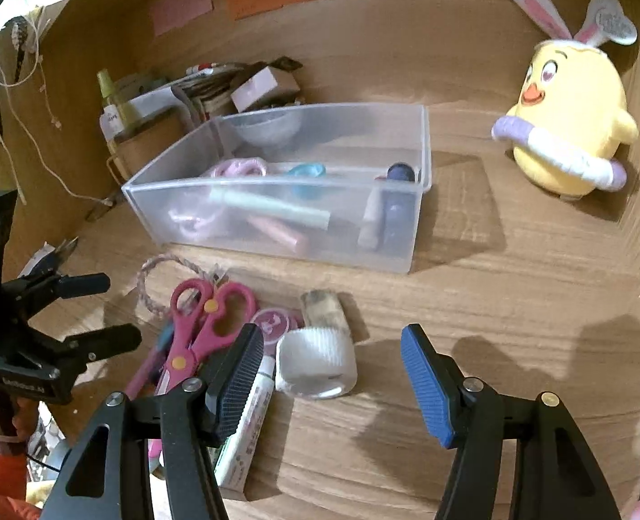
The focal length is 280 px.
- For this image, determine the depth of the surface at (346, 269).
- 20cm.
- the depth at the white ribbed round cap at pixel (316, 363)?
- 12cm.
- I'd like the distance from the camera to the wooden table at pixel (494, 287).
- 17cm.
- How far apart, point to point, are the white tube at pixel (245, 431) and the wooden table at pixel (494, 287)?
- 18cm.
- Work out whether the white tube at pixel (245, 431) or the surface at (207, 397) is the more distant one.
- The white tube at pixel (245, 431).
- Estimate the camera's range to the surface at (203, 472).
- 4cm.
